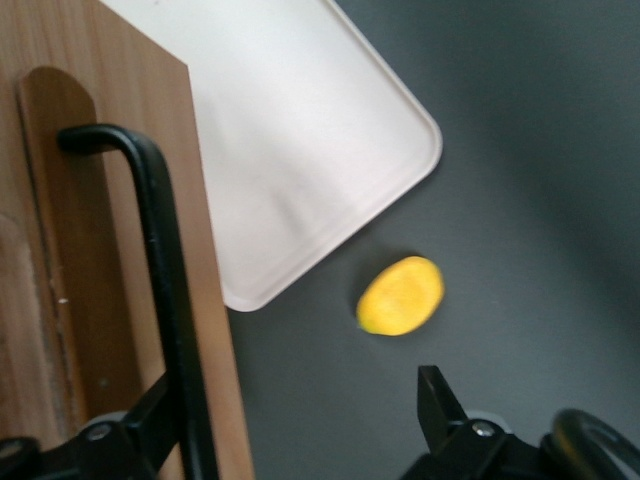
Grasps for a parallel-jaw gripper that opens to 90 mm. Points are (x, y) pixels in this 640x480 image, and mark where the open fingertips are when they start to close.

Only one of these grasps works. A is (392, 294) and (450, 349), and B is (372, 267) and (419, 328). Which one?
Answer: B

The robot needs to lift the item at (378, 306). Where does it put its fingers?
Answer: [[369, 269], [425, 324]]

